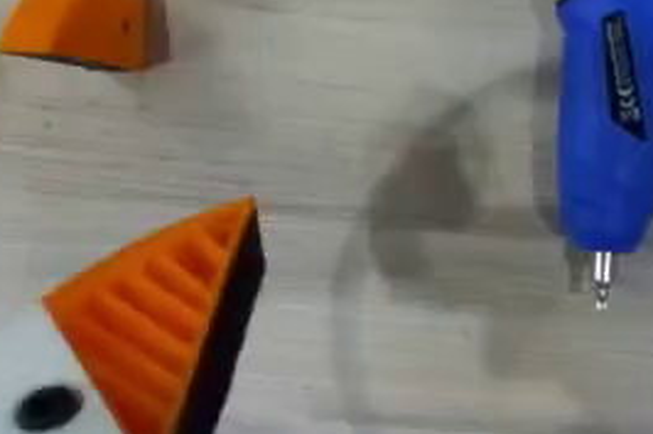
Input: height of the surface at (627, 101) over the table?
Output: 1.8 in
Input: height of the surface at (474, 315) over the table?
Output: 0.0 in
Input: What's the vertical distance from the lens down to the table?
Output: 15.8 in
